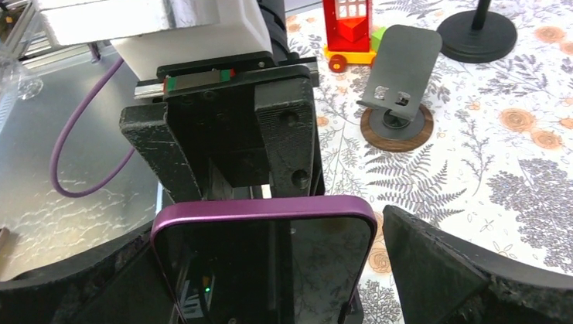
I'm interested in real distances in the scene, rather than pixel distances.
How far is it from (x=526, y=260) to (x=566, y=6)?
439mm

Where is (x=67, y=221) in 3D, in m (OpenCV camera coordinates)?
(-0.309, 0.084, 0.468)

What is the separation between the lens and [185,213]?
0.102 meters

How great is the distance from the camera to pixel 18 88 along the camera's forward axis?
662mm

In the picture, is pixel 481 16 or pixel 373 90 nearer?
pixel 373 90

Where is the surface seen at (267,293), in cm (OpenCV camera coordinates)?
(-0.7, 5.0, 12.5)

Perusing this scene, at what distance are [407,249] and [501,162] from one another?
1.127 feet

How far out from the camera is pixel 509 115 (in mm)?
424

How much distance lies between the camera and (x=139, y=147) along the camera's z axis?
0.455ft

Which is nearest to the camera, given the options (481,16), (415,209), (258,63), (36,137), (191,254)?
(191,254)

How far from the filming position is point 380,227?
37.0 cm

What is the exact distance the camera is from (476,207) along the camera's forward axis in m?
0.363

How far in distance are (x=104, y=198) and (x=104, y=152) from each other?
94 millimetres

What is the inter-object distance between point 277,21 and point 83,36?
0.424ft

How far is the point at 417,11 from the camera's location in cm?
58.9

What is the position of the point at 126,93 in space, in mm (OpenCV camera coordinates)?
(-295, -125, 619)

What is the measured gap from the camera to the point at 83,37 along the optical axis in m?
0.090

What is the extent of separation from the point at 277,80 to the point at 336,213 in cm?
5.8

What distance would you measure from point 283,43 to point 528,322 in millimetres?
169

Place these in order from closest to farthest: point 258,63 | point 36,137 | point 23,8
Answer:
point 258,63, point 36,137, point 23,8

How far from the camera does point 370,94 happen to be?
40.5 centimetres

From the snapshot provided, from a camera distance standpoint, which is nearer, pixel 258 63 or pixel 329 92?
pixel 258 63

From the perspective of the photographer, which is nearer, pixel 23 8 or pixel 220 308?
pixel 220 308
